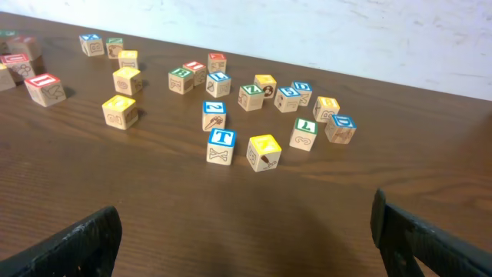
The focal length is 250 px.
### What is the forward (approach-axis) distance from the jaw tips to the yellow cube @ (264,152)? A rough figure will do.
The yellow cube @ (264,152) is 18 centimetres ahead.

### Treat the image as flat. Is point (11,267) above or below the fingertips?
Point (11,267) appears below the fingertips in the image.

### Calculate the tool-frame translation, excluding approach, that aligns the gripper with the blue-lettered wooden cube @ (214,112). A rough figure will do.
You'd move 4 centimetres left and 4 centimetres down.

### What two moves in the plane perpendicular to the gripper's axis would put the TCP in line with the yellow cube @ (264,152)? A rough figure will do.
Go 2 centimetres right and 6 centimetres down.

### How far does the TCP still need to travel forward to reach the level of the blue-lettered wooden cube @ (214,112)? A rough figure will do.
That'd be 24 centimetres.

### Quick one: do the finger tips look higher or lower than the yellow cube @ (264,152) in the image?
The finger tips are lower in the image.

